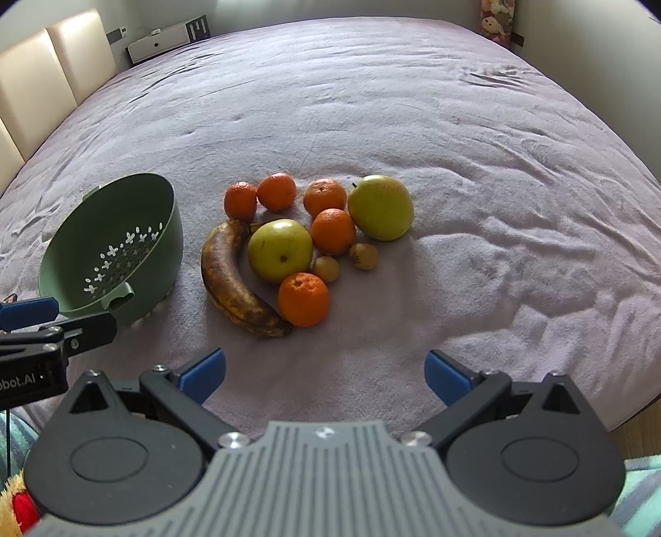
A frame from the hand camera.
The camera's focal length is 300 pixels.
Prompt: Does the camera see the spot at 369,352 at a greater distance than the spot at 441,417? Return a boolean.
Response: True

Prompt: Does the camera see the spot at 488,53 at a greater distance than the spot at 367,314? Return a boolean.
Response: True

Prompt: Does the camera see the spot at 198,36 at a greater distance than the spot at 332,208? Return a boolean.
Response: True

